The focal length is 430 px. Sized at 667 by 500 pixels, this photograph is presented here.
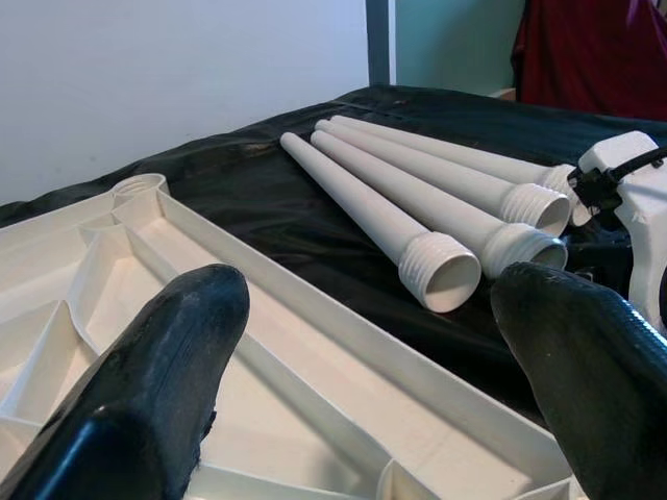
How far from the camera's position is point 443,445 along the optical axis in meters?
0.191

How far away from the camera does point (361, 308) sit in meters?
0.286

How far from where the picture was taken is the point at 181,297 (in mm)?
74

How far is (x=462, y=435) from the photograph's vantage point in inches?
7.60

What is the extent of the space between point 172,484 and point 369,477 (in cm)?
13.7

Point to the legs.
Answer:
(417,223)

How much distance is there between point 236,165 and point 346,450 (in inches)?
16.58

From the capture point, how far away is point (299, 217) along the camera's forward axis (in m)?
0.404

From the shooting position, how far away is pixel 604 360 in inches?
2.57

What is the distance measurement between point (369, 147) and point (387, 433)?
37.0 cm

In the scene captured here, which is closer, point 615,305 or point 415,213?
point 615,305

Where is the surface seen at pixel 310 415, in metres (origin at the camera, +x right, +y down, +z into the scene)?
(-0.015, 0.084, 0.212)

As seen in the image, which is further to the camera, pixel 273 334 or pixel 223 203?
pixel 223 203

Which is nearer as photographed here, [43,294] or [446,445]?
[446,445]

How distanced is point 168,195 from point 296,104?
432 mm

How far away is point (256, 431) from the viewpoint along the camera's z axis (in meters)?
0.208

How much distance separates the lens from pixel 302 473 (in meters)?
0.187

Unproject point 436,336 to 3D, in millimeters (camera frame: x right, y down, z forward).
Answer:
(59, 54, 258)
